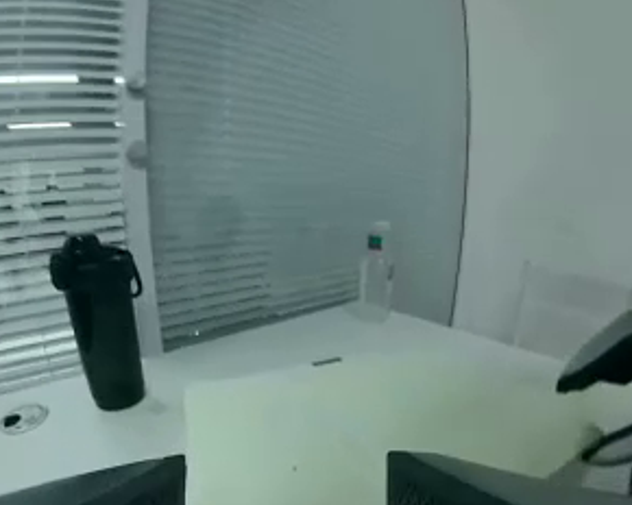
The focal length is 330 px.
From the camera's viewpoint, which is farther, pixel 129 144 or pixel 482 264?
pixel 482 264

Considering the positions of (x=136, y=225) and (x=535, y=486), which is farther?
(x=136, y=225)

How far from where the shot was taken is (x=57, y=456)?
0.247 meters

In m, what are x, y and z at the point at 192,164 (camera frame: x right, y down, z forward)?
(-0.197, -0.148, 0.514)

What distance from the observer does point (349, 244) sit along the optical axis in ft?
2.562

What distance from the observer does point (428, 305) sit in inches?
43.04

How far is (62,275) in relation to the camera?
0.928ft

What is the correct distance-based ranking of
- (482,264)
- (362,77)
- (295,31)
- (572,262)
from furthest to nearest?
1. (482,264)
2. (572,262)
3. (362,77)
4. (295,31)

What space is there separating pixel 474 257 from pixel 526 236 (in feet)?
0.657

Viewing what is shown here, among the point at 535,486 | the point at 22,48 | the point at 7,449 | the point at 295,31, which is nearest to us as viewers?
the point at 535,486

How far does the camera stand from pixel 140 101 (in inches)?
17.15

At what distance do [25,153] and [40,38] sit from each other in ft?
0.549

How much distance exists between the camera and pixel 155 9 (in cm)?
43.6

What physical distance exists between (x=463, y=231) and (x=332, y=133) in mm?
722

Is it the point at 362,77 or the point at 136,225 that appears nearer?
the point at 136,225

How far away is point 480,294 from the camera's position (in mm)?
1147

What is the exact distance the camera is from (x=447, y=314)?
1215mm

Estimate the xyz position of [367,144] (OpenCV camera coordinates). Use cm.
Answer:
(12.3, -25.8, 78.2)

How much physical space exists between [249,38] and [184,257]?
0.413 meters

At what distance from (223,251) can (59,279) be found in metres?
0.304

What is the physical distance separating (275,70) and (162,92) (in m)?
0.226

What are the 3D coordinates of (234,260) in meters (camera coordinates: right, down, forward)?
(-0.148, 0.012, 0.585)

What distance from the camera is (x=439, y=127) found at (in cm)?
100.1
